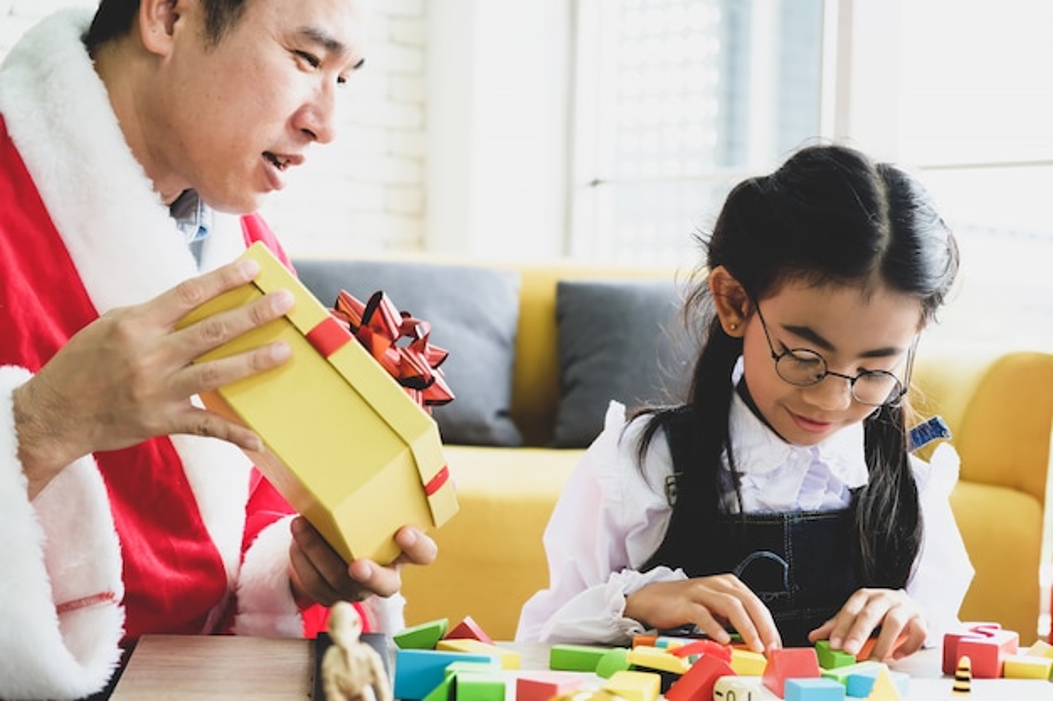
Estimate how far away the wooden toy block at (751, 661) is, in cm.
101.5
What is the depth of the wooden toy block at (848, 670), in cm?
98.1
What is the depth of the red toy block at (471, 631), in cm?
105.1
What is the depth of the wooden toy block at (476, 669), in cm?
89.2
